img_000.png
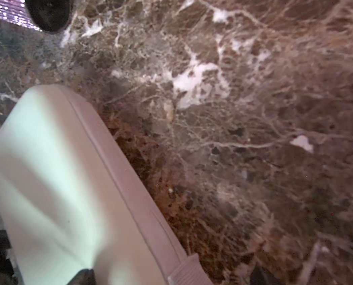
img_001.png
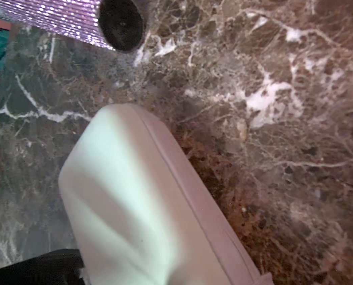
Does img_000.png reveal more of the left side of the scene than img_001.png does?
no

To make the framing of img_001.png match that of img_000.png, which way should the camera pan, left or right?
right

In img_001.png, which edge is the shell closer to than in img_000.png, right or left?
right

